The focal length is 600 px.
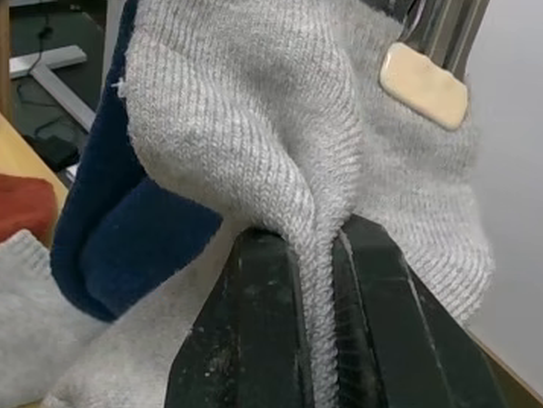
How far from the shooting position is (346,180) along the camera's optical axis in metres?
0.098

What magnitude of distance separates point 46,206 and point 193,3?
0.983ft

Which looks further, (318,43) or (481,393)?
(318,43)

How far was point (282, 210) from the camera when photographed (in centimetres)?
8.8

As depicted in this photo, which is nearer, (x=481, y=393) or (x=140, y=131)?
(x=481, y=393)

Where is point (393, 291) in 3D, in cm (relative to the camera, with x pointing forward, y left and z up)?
(7.4, -1.5, -1.1)

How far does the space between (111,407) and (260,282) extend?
5.4 centimetres

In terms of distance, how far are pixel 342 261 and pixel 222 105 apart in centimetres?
3.2

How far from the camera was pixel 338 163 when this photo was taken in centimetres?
9.9

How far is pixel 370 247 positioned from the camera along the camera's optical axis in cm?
8.2

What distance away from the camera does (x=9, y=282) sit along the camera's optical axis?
0.331 m

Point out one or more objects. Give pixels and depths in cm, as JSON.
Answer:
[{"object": "light grey sock", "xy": [268, 95], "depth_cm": 10.3}]

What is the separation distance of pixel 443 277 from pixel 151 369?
5.7cm

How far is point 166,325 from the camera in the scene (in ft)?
0.384

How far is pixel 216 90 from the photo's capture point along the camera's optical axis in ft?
0.320

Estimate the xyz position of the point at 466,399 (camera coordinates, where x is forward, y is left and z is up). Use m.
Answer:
(0.063, -0.020, -0.020)

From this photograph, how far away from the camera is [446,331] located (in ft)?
0.229
